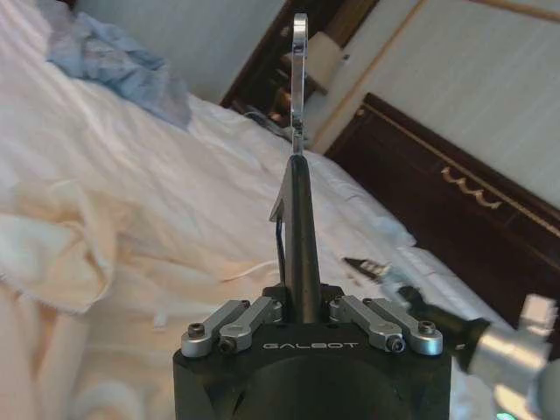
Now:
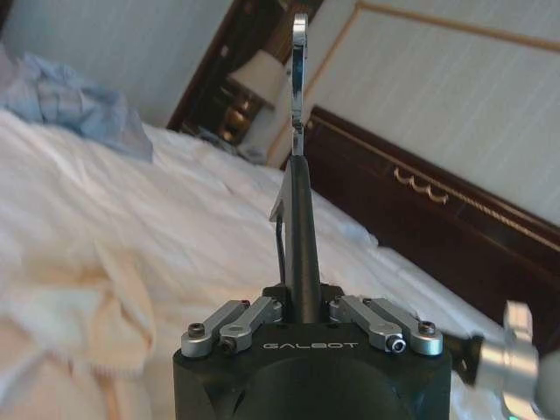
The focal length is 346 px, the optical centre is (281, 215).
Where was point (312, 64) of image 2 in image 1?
[371, 50]
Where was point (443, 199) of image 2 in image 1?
[493, 206]
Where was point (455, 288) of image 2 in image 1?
[492, 302]
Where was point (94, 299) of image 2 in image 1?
[61, 237]
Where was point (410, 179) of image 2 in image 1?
[461, 180]
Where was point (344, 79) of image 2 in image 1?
[403, 67]
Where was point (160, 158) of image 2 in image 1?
[197, 128]
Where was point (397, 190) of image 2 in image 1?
[446, 191]
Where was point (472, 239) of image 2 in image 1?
[519, 252]
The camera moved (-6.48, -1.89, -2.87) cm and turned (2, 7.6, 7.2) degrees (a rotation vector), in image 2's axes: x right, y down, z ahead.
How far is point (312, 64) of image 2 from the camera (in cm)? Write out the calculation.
Match in image 1: (371, 50)
Lens distortion: small
Corrected for the turn = (371, 50) rotated by (-2, -7.6, -7.2) degrees = (303, 61)
Shift in x = 303 − 312 = -9 px, too small to triangulate
Depth by eye ≈ 267.0 cm
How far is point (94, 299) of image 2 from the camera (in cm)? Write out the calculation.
Match in image 1: (61, 237)
Lens distortion: small
Corrected for the turn = (61, 237) rotated by (-2, -7.6, -7.2) degrees = (-5, 285)
Shift in x = -5 − 94 = -99 px
Pixels from centre = -5 − 281 = -286 px
Depth = (focal length × move right − pixels from centre × move ahead) / shift = (346 × (-6.48) − (-286) × (-2.87)) / (-99) = (-2242.08 − 820.82) / (-99) = -3062.9 / (-99) = 30.9 cm
